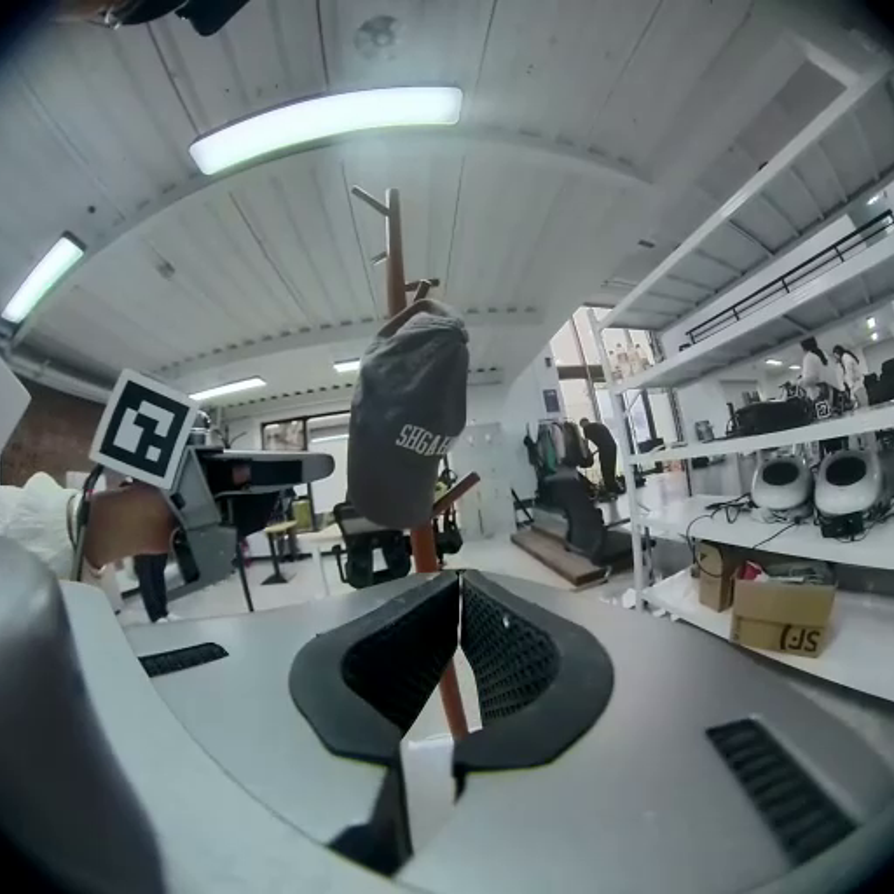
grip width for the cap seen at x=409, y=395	12.0 cm
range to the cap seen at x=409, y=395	24.8 cm
